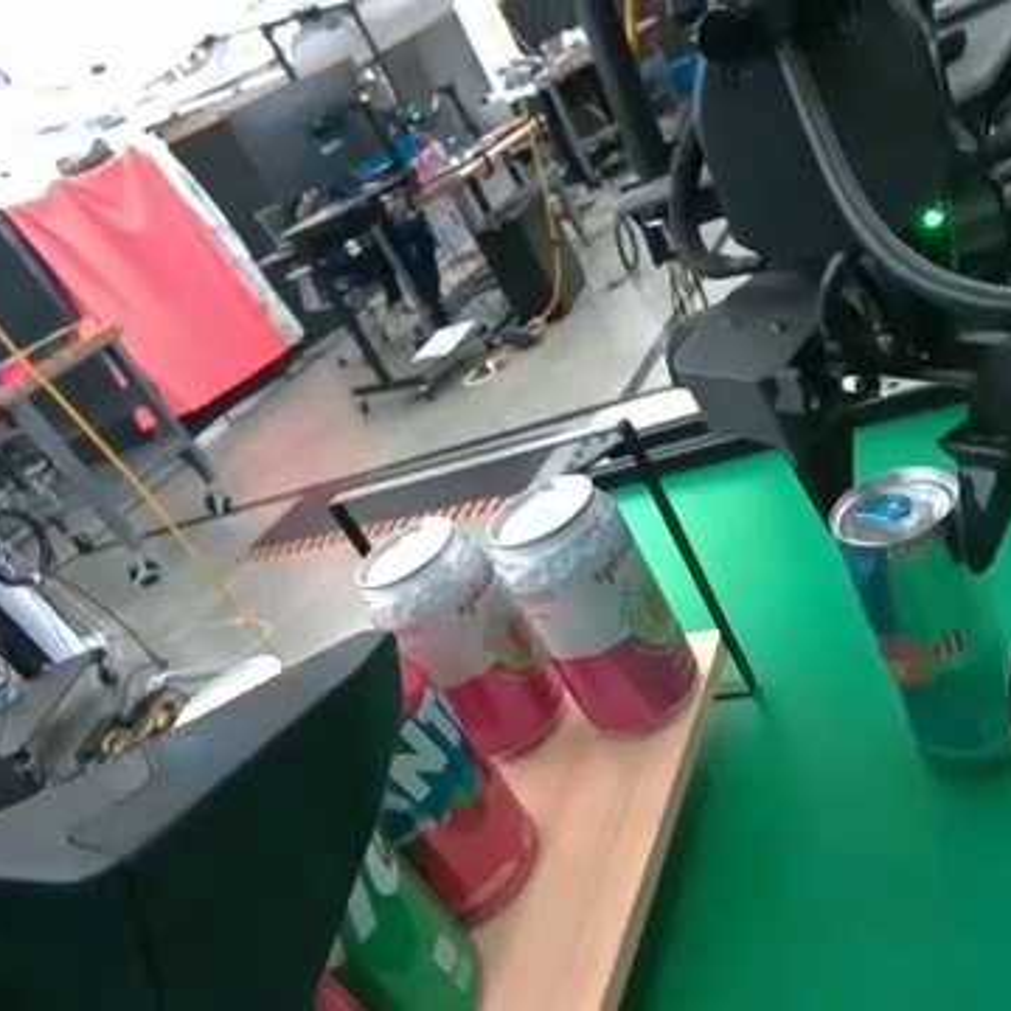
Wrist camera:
[request] Which of the Red Bull can at (894, 518) or the green can at (408, 970) has the larger y coordinate if y increases upward in the image?
[reply] the Red Bull can
[request] Knock the Red Bull can at (894, 518) into the green can at (408, 970): which way does the green can at (408, 970) go on camera, left or right?
[reply] left
[request] Reading the picture as a north-up map, is the green can at (408, 970) further south than the Red Bull can at (894, 518)?
[reply] yes
[request] Rotate the picture 90 degrees clockwise. Does the green can at (408, 970) end up above or below the Red Bull can at (894, 518)?
[reply] above
